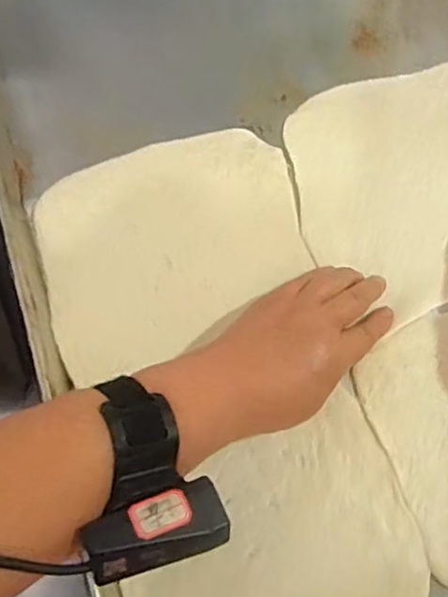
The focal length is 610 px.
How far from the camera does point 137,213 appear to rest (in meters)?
0.463

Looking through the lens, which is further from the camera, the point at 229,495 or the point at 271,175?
the point at 271,175

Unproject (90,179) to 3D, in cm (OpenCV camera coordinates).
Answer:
(-9.8, -8.8, 47.6)

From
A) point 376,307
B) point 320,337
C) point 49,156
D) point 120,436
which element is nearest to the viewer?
point 120,436

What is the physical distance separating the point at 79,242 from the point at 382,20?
0.982 feet

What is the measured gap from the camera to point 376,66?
1.606 feet

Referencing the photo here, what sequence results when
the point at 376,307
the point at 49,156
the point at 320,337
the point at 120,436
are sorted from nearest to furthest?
1. the point at 120,436
2. the point at 320,337
3. the point at 376,307
4. the point at 49,156

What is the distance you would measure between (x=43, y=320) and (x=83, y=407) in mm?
129

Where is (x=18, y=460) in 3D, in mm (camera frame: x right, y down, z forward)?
(-98, 79, 299)

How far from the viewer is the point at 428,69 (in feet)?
1.588

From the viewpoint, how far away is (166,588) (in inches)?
15.23

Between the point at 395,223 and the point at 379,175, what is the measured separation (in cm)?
3.9

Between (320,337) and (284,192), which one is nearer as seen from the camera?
(320,337)

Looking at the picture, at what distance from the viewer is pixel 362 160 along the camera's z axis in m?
0.464

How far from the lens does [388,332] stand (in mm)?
423

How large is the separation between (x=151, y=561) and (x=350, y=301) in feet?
0.662

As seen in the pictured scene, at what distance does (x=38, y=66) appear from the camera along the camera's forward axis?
0.519 meters

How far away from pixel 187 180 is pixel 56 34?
17.5cm

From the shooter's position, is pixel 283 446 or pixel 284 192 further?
pixel 284 192

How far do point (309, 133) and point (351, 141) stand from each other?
33mm

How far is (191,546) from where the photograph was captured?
0.983 ft

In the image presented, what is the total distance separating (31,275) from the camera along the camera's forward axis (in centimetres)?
43.5

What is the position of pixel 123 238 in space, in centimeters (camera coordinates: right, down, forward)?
(-7.2, -4.3, 45.8)
